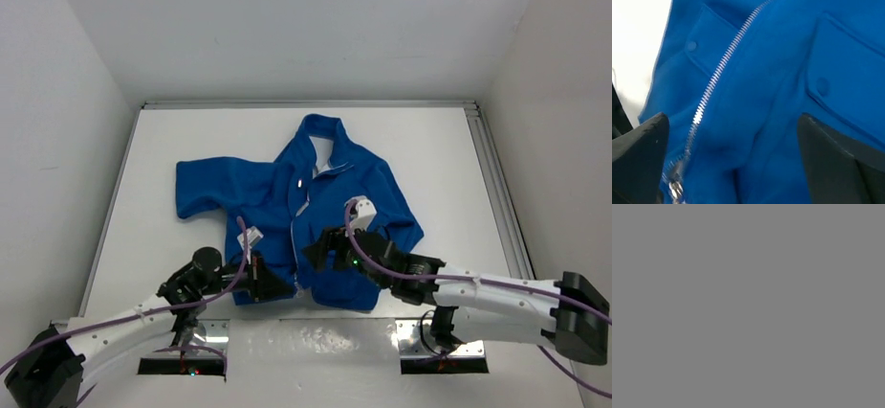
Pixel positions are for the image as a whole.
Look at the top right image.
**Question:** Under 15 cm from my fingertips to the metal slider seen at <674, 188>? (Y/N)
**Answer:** Y

